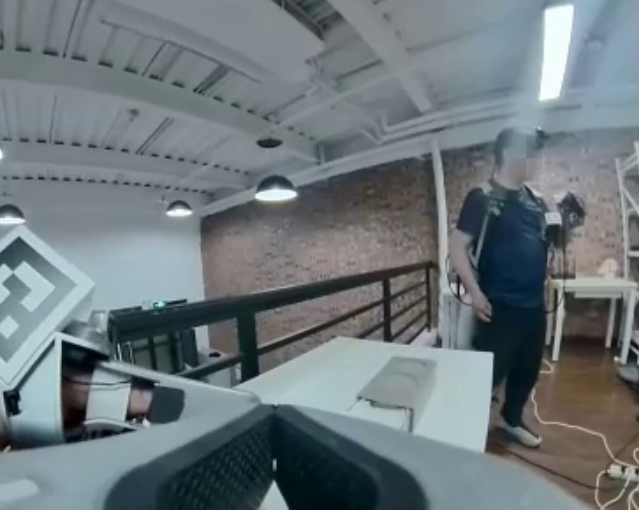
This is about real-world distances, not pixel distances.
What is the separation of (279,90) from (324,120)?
927mm

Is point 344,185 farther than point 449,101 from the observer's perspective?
Yes

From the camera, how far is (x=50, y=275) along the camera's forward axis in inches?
3.65

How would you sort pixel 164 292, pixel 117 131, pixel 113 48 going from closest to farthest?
pixel 113 48, pixel 117 131, pixel 164 292

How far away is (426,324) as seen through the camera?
3.143 m

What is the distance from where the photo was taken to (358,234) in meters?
3.844

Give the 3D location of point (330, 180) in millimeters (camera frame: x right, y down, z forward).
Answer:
(176, -1160, 4097)

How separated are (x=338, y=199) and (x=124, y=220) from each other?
13.680ft

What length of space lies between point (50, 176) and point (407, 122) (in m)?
5.827

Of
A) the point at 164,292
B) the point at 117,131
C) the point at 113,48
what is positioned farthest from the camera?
the point at 164,292

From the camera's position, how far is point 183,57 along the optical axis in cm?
188.8

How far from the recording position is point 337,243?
4.027 m

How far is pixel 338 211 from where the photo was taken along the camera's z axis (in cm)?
401.7

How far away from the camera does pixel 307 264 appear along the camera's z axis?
14.133 feet

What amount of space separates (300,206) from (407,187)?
68.68 inches

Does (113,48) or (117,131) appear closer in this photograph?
(113,48)

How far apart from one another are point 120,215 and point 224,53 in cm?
425.3

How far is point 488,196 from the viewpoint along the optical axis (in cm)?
121.1

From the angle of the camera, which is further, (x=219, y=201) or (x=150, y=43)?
(x=219, y=201)

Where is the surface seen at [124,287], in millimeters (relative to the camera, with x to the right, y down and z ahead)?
(-3862, 606, 4395)

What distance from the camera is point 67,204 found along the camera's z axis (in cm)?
361.6

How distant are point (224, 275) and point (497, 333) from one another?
16.858 ft

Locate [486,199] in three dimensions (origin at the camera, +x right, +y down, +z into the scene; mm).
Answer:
(818, -275, 1218)
